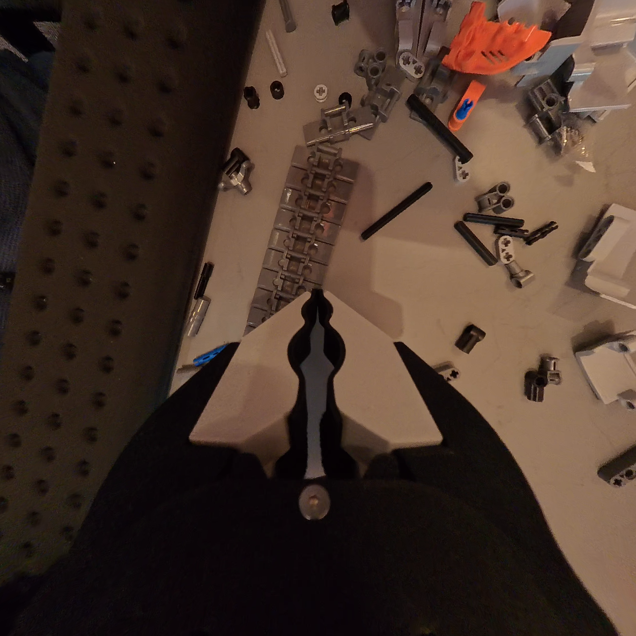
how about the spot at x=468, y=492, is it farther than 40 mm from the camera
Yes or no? Yes
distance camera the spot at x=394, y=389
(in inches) 3.0 in
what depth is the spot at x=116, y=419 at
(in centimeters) 15.4 cm
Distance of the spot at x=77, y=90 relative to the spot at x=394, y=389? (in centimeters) 21.4 cm
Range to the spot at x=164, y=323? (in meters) 0.154 m
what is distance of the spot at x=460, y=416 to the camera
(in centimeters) 7.0 cm
